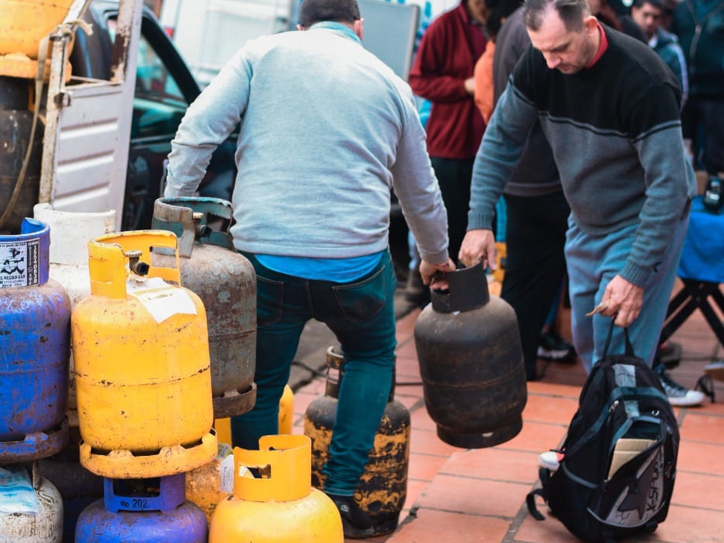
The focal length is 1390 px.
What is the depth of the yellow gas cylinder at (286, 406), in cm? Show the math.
Edges: (288, 385), (284, 434)
Actual size: about 17.9 cm
Apparent size = sqrt((288 - 284)^2 + (434 - 385)^2) = 49 px
Depth = focal length * actual size / apparent size = 1390 * 17.9 / 49 = 507.8 cm
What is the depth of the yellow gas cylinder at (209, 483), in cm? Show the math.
Edges: (226, 444), (209, 523)
Actual size: about 24.2 cm
Apparent size = sqrt((226 - 209)^2 + (523 - 444)^2) = 81 px
Depth = focal length * actual size / apparent size = 1390 * 24.2 / 81 = 415.3 cm
